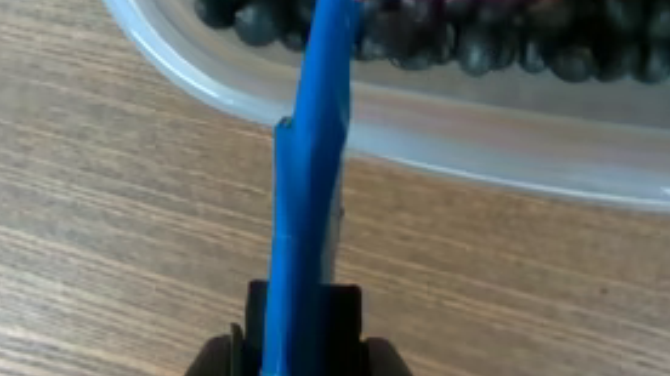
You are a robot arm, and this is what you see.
Question: Is it more than 10 cm from the camera to the spot at pixel (x=253, y=158)? Answer yes or no.
Answer: Yes.

Question: Can you measure the spot at pixel (x=253, y=158) to the spot at pixel (x=379, y=251)?
Answer: 4.2 cm.

Question: In this picture, how far from the camera is the spot at pixel (x=144, y=129)?
Answer: 21.6 cm.

Question: What's the z-distance of the spot at pixel (x=474, y=246) from the camera?
Answer: 20.9 cm.

